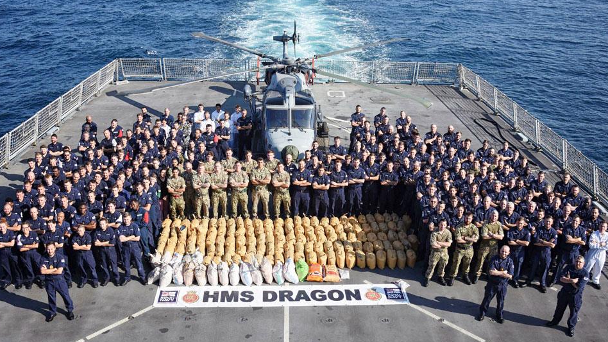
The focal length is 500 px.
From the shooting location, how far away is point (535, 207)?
1199cm

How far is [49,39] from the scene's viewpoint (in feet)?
144

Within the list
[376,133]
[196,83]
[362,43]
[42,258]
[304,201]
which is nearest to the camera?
[42,258]

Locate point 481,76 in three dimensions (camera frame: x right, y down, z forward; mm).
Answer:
(13444, -7172, 37830)

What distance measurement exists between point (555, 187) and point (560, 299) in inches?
160

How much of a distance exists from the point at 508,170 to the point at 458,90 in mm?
11968

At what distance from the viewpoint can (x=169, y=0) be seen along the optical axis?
56.3 metres

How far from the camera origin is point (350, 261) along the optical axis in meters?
12.1

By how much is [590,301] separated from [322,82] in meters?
16.6

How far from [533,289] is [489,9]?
167ft

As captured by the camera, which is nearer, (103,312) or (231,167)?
(103,312)

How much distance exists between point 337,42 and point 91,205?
27.1 metres

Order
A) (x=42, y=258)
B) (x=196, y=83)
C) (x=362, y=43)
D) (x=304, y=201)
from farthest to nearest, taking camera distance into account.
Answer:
(x=362, y=43) > (x=196, y=83) > (x=304, y=201) > (x=42, y=258)

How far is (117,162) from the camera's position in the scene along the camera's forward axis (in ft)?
45.3

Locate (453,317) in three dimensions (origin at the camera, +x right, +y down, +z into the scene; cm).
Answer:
(326, 320, 1091)

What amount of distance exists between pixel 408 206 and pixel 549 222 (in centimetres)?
378

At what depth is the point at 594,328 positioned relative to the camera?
1070 centimetres

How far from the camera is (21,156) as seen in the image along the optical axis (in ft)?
57.0

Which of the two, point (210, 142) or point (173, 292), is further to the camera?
point (210, 142)

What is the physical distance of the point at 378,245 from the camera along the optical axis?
1254 centimetres

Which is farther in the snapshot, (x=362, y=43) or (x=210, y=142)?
(x=362, y=43)

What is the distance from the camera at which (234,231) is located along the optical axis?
42.4ft

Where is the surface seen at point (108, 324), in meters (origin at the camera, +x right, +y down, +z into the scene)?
(-4.09, 3.22, 10.47)
